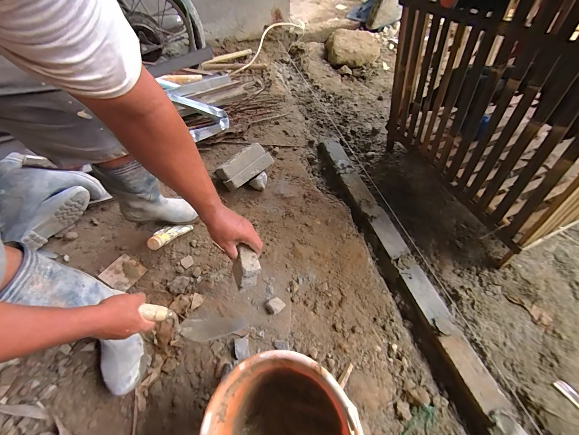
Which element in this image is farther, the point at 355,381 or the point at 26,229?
the point at 26,229

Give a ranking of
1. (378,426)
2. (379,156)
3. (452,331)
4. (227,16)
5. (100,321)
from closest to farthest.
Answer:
(100,321), (378,426), (452,331), (379,156), (227,16)

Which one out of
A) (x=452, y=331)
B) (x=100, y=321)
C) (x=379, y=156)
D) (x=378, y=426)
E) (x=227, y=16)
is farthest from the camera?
(x=227, y=16)

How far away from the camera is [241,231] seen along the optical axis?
53.3 cm

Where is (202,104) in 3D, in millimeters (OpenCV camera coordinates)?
(-370, -478, 1110)

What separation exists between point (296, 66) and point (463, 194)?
125.8cm

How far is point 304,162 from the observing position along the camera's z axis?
117.8 cm

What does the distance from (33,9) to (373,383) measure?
0.853 meters

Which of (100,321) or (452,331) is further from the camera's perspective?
(452,331)

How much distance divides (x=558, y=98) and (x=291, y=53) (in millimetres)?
1443

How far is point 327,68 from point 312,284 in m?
1.353

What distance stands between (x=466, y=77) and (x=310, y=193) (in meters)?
0.635

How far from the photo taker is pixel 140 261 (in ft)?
2.856

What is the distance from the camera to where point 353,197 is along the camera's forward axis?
1.020 metres

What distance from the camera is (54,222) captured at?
859 millimetres

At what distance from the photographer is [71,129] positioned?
1.599 ft

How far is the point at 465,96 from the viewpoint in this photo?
3.009 feet

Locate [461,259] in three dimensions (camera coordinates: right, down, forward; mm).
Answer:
(588, 143, 898)

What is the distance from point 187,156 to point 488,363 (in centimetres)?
93.8

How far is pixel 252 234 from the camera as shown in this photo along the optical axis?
1.795 feet

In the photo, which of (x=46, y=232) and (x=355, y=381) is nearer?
(x=355, y=381)

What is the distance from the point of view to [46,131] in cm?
47.9

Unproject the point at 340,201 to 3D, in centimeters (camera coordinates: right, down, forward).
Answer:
(20.2, -6.4, 103.6)
